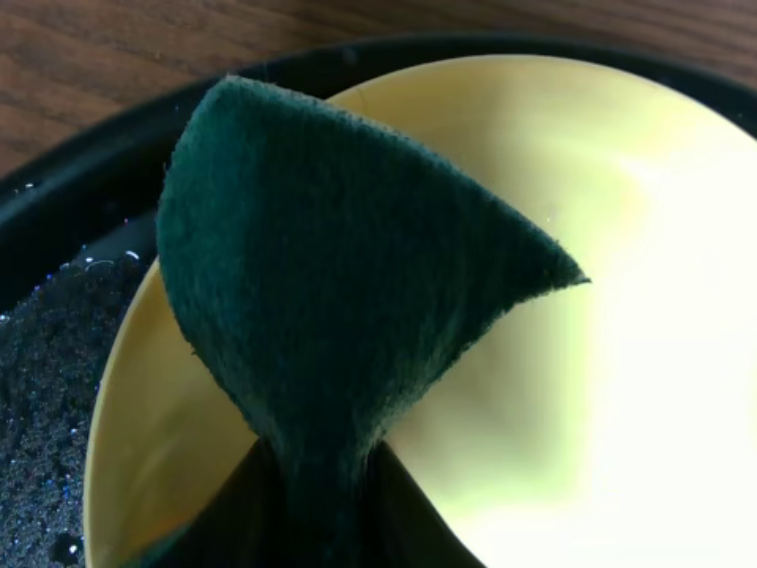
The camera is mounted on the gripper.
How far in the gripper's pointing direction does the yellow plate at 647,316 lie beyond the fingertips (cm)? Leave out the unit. 4.4
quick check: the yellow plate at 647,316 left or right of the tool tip right
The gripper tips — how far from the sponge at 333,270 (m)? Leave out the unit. 0.041
